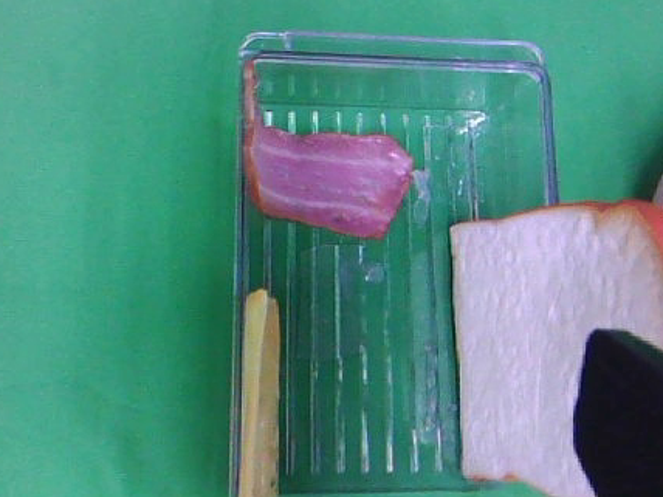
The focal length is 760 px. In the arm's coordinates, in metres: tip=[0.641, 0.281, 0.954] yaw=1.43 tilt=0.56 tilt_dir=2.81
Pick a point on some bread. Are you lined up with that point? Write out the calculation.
Bread: pixel (552, 274)
Going straight down, the gripper lands at: (199, 350)
Offset right in the picture ≈ 0.123 m
Offset up in the picture ≈ 0.031 m
Picture right, in the arm's axes = (cos(yaw), sin(yaw)) = (cos(1.43), sin(1.43)) = (0.140, 0.990)
Picture up, in the arm's axes = (-sin(yaw), cos(yaw)) = (-0.990, 0.140)
Move = offset right × picture right + offset up × picture up = 0.123 × (0.140, 0.990) + 0.031 × (-0.990, 0.140) = (-0.013, 0.126) m
Target = tip + move = (0.641, 0.281) + (-0.013, 0.126) = (0.628, 0.407) m
Distance to move = √((-0.013)² + 0.126²) = 0.127 m
Lined up (within 0.02 m)? 0.127 ≥ 0.02, so no
